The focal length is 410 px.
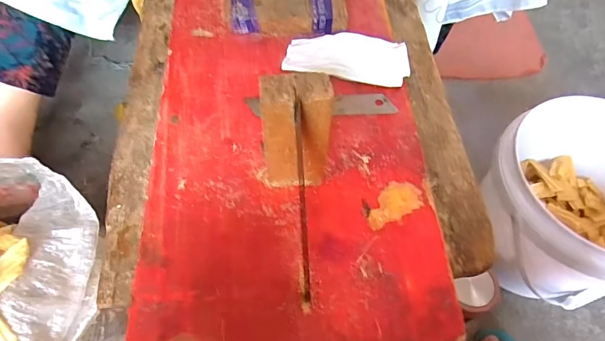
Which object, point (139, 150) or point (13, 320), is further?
point (13, 320)

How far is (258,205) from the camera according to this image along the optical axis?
237mm

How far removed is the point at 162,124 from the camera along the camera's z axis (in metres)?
0.27

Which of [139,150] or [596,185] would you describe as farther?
[596,185]

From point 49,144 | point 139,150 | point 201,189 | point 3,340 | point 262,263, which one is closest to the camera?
point 262,263

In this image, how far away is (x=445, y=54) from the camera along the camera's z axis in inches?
37.48

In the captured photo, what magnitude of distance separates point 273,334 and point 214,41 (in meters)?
0.21

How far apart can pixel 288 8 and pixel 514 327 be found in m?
0.60

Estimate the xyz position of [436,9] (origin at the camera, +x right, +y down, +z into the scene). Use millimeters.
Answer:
(181, -216, 553)

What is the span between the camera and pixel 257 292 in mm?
212

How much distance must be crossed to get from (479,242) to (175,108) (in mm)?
208

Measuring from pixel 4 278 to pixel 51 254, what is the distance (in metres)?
0.05

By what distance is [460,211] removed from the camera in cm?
25.3

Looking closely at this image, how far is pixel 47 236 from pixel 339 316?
378mm

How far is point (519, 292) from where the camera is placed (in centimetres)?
66.2

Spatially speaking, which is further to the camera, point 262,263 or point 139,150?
point 139,150

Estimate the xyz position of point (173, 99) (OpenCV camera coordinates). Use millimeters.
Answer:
(-87, -48, 276)

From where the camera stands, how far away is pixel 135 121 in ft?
0.92

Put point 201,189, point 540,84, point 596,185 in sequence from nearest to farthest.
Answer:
point 201,189 → point 596,185 → point 540,84

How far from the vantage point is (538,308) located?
2.133ft

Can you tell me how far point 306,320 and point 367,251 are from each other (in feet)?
0.16

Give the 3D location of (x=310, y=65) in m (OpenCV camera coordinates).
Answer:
(0.006, -0.072, 0.282)

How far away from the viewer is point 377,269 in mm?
220
